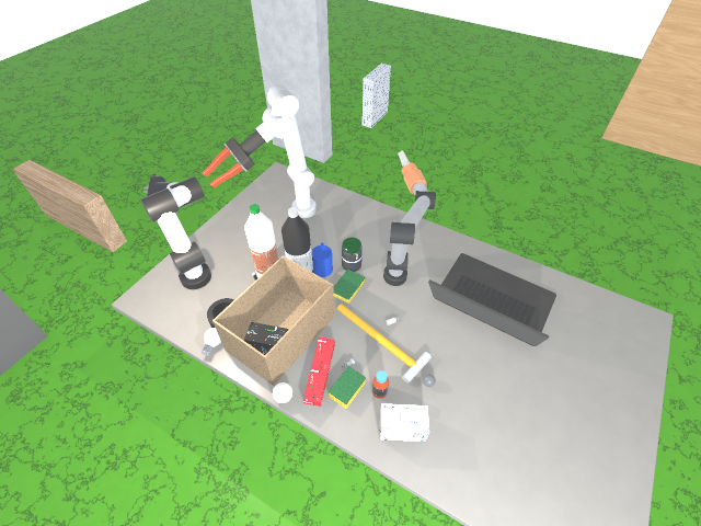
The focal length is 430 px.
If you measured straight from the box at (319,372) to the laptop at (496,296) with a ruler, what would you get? Around 0.66 meters
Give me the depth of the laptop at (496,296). Around 1.46 meters
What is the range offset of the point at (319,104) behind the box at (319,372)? Around 1.47 meters
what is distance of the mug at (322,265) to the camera Around 1.48 meters
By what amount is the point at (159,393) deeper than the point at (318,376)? Around 0.71 meters
